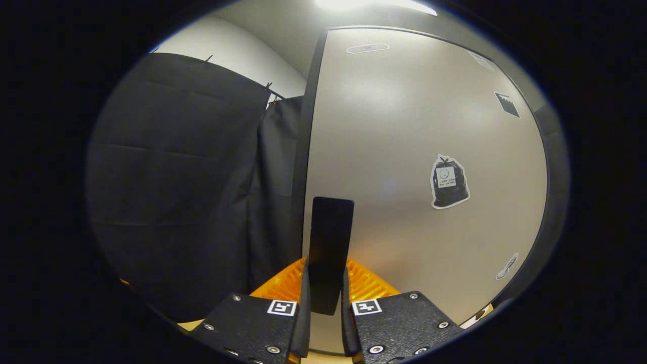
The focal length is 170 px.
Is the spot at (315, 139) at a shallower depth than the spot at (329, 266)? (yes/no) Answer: No
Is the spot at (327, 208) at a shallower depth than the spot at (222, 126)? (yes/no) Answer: Yes
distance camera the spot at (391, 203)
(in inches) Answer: 6
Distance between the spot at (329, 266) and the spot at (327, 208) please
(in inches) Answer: 2
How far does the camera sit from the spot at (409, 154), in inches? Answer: 5
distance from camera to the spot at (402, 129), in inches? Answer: 6
